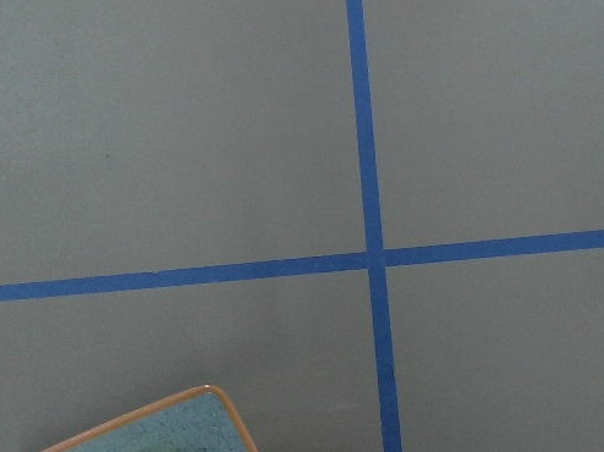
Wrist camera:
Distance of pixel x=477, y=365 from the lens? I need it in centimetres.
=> 30.7 centimetres
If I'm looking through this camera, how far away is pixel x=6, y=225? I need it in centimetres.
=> 37.5 centimetres
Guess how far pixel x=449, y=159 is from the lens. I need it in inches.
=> 13.2 inches
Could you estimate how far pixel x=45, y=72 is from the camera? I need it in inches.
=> 15.6 inches
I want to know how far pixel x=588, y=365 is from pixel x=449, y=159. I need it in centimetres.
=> 13.9 centimetres
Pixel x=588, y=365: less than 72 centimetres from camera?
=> yes
